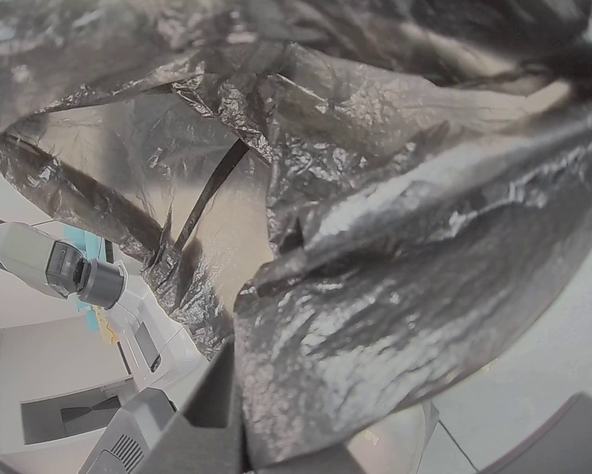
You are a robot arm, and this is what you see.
the spot at <78, 265> z distance from camera: 11.8 inches
the spot at <79, 292>–the spot at <82, 286> distance: 0.7 inches
depth of the spot at <59, 255>: 10.8 inches
distance the spot at <70, 262> to the spot at <73, 282>: 1.4 inches
the spot at <38, 282> depth: 9.8 inches
